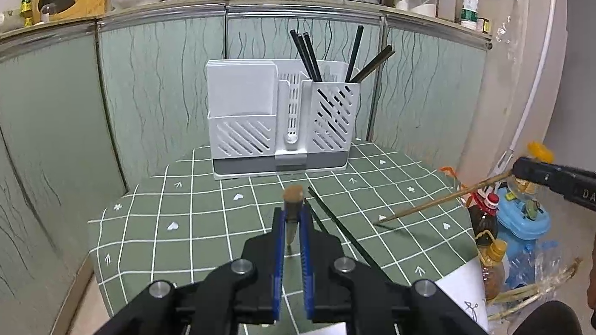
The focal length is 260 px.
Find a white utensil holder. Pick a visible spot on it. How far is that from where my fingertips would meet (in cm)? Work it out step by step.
Where the fingertips would meet: pixel (288, 220), depth ≈ 13.1 cm
White utensil holder: pixel (305, 129), depth ≈ 42.3 cm
Ahead = object depth - fingertip depth = 42.3 - 13.1 = 29.2 cm
Right of the fingertips ≈ 2.6 cm
Down from the fingertips ≈ -7.2 cm
Total distance = √(ahead² + right² + down²) = √(29.2² + 2.6² + (-7.2)²) = 30.2 cm
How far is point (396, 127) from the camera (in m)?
0.812
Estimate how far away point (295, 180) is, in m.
0.433
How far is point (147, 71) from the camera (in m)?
0.697
